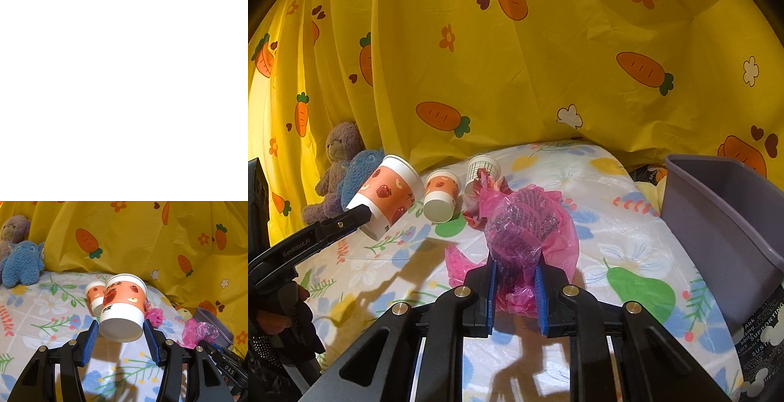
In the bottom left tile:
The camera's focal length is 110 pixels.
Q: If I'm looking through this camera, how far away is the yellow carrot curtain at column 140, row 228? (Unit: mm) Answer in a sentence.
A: The distance from the camera to the yellow carrot curtain at column 140, row 228 comes out to 347mm.
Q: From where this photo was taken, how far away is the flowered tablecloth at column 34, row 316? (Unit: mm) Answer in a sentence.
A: Judging by eye, the flowered tablecloth at column 34, row 316 is 193mm from the camera.
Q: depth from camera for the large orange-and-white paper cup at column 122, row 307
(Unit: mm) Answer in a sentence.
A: From where the picture was taken, the large orange-and-white paper cup at column 122, row 307 is about 113mm away.
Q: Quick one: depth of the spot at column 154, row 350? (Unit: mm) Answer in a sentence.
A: The distance from the camera to the spot at column 154, row 350 comes out to 76mm.
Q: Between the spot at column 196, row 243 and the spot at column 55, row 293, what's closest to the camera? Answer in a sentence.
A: In the depth comparison of the spot at column 196, row 243 and the spot at column 55, row 293, the closer one is the spot at column 55, row 293.
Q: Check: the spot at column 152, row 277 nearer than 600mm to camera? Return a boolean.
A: True
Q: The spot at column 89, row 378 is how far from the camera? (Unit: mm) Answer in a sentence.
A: The camera sees the spot at column 89, row 378 at a depth of 141mm.
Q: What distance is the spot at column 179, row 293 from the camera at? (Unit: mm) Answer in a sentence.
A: Seen from the camera, the spot at column 179, row 293 lies at a depth of 657mm.
